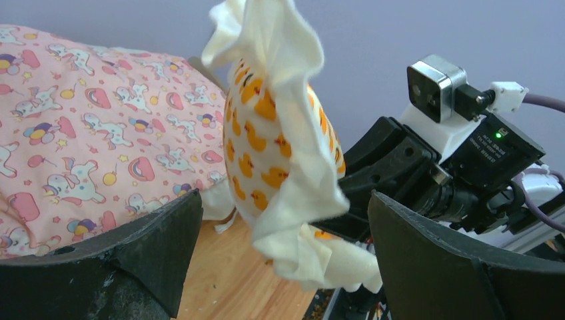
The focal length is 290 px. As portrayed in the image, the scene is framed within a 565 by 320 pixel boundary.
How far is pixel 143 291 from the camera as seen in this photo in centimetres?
8.7

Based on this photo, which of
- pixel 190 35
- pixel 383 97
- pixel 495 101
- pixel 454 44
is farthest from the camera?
pixel 190 35

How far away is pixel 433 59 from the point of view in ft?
0.721

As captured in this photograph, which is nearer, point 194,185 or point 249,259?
point 194,185

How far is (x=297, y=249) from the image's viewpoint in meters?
0.152

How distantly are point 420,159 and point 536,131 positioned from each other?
68.3cm

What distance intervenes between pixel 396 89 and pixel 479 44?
0.198 metres

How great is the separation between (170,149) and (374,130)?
0.304 metres

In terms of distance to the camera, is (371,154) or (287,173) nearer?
(287,173)

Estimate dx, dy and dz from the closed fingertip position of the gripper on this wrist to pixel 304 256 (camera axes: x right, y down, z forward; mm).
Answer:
(11, 36, 14)

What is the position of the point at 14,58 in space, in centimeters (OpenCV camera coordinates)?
(-34.8, -13.3, 36.3)

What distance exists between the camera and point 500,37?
62.7cm

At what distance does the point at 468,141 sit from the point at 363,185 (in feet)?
0.379

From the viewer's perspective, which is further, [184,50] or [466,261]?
[184,50]

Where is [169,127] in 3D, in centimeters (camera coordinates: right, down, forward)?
(-18.8, -5.6, 45.8)

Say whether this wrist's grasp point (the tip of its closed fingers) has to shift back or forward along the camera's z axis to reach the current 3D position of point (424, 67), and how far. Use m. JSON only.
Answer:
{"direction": "forward", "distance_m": 0.066}

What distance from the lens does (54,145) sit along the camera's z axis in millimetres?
314

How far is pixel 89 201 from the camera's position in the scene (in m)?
0.319

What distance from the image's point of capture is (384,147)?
0.240 meters

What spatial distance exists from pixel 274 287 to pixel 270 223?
1.472 ft

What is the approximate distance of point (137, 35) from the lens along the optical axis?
0.696 meters

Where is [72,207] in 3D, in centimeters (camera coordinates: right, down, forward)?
(-22.7, 4.8, 30.1)

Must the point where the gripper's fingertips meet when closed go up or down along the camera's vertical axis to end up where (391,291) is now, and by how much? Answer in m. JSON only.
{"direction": "down", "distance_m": 0.034}

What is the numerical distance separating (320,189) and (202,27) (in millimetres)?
872

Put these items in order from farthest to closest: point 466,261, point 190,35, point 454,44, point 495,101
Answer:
point 190,35 → point 454,44 → point 495,101 → point 466,261

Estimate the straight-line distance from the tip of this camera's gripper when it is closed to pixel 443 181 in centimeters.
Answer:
13.6

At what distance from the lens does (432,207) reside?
0.246m
